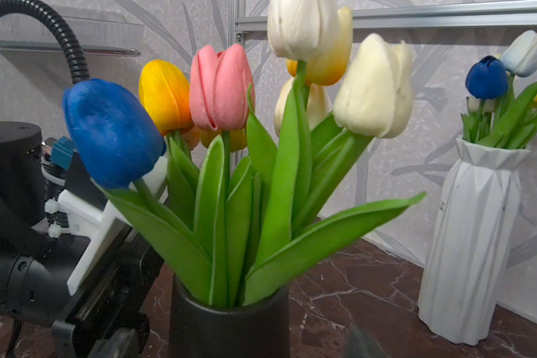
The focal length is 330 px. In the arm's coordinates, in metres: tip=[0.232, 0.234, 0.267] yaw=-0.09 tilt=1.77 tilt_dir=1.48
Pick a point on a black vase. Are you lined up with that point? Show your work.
Black vase: pixel (227, 343)
Where the gripper would land if lowered straight down: below the picture
Error right in the picture ≈ -0.002 m
Error up in the picture ≈ 0.065 m
Picture right, in the arm's axes = (cos(yaw), sin(yaw)) = (cos(-0.09), sin(-0.09)) = (0.996, -0.090)
Picture up, in the arm's axes = (-sin(yaw), cos(yaw)) = (0.090, 0.996)
Move = error right × picture right + error up × picture up = -0.002 × (0.996, -0.090) + 0.065 × (0.090, 0.996) = (0.004, 0.065) m
Target = tip + move = (0.232, 0.234) + (0.004, 0.065) = (0.236, 0.299) m
Distance to move = √(0.004² + 0.065²) = 0.065 m
Lined up (within 0.02 m)? 0.065 ≥ 0.02, so no
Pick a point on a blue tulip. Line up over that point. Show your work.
Blue tulip: pixel (118, 140)
Where the gripper would land if lowered straight down: below the picture
Error right in the picture ≈ -0.046 m
Error up in the picture ≈ 0.050 m
Picture right, in the arm's axes = (cos(yaw), sin(yaw)) = (cos(-0.09), sin(-0.09)) = (0.996, -0.090)
Picture up, in the arm's axes = (-sin(yaw), cos(yaw)) = (0.090, 0.996)
Move = error right × picture right + error up × picture up = -0.046 × (0.996, -0.090) + 0.050 × (0.090, 0.996) = (-0.041, 0.054) m
Target = tip + move = (0.232, 0.234) + (-0.041, 0.054) = (0.191, 0.288) m
Distance to move = √((-0.041)² + 0.054²) = 0.068 m
Lined up before the move (within 0.02 m)? 0.068 ≥ 0.02, so no
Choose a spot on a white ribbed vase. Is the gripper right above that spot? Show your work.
White ribbed vase: pixel (467, 259)
Where the gripper would land if lowered straight down: below the picture
Error right in the picture ≈ 0.282 m
Error up in the picture ≈ 0.268 m
Picture right, in the arm's axes = (cos(yaw), sin(yaw)) = (cos(-0.09), sin(-0.09)) = (0.996, -0.090)
Picture up, in the arm's axes = (-sin(yaw), cos(yaw)) = (0.090, 0.996)
Move = error right × picture right + error up × picture up = 0.282 × (0.996, -0.090) + 0.268 × (0.090, 0.996) = (0.305, 0.242) m
Target = tip + move = (0.232, 0.234) + (0.305, 0.242) = (0.537, 0.476) m
Distance to move = √(0.305² + 0.242²) = 0.389 m
Lined up (within 0.02 m)? 0.389 ≥ 0.02, so no
